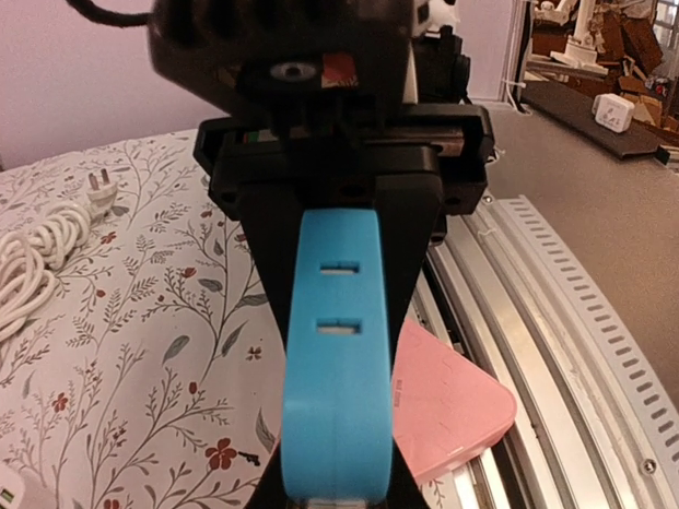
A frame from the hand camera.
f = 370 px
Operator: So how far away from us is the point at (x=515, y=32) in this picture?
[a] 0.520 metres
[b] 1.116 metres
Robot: a
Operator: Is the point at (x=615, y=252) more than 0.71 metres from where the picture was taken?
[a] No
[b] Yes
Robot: a
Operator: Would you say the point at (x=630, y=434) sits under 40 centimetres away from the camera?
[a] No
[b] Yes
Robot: b
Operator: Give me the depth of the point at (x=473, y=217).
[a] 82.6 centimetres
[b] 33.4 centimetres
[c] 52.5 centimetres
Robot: b
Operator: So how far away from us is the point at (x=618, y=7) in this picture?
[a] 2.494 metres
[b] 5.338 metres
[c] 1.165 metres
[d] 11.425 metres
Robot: a
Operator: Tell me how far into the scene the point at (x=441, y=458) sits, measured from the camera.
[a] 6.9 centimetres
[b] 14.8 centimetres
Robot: b
